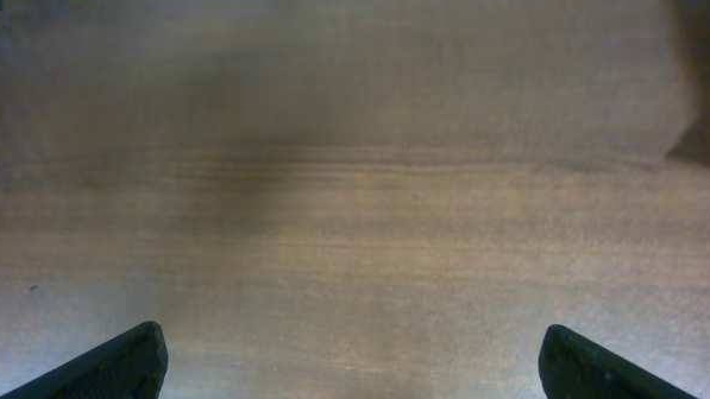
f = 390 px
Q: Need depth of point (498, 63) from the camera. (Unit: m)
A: It's roughly 0.392 metres from the lens.
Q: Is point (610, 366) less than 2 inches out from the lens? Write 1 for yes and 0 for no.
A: 0
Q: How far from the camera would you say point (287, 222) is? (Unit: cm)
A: 38.5 centimetres.
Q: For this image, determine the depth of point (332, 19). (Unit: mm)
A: It's 448 millimetres away.
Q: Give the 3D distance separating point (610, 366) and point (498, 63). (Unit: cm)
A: Best guess: 37.5 centimetres.
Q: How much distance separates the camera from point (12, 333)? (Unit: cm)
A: Somewhere near 40.6 centimetres.
